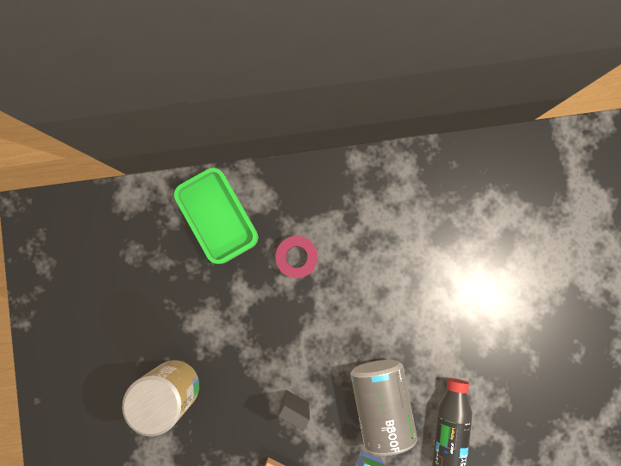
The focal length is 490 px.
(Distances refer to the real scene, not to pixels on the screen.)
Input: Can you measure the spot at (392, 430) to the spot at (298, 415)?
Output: 4.9 inches
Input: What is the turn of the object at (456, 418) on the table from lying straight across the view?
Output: 83°
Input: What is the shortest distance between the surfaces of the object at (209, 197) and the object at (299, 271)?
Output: 1.3 inches
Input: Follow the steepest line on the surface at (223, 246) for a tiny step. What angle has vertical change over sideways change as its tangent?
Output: 0°
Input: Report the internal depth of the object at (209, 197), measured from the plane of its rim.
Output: 0.6 inches
